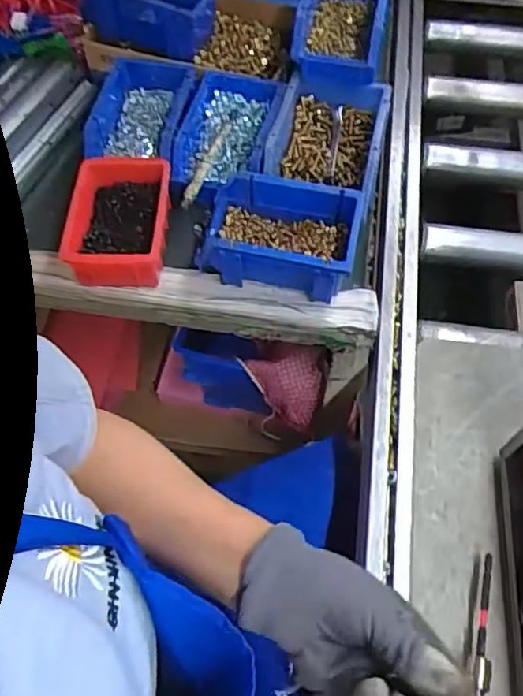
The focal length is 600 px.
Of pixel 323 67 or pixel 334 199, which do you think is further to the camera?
pixel 323 67

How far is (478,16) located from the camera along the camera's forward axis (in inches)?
38.91

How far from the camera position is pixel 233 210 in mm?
657

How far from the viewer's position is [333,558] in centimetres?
37.2

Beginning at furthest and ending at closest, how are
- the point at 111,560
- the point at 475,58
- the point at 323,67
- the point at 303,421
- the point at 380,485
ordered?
the point at 475,58, the point at 303,421, the point at 323,67, the point at 380,485, the point at 111,560

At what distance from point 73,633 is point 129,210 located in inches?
20.03

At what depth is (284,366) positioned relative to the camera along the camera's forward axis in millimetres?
752

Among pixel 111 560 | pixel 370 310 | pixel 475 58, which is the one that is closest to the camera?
pixel 111 560

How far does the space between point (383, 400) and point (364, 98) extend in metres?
0.37

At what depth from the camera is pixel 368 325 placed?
0.62 m

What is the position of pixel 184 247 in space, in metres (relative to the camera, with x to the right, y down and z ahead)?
(-0.087, -0.113, 0.675)

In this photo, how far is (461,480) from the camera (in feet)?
1.86

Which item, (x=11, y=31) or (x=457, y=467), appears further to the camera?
(x=11, y=31)

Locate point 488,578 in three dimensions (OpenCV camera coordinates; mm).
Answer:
(194, 197, 515)

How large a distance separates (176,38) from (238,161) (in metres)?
0.20

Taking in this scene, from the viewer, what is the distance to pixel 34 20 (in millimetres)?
831

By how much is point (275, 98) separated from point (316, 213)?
0.18 metres

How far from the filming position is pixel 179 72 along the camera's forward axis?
0.74 m

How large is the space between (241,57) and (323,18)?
117mm

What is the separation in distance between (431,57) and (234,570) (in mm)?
1002

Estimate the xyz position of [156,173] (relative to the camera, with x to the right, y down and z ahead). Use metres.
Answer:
(-0.116, -0.194, 0.665)

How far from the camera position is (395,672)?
337 millimetres

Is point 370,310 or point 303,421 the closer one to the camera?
point 370,310
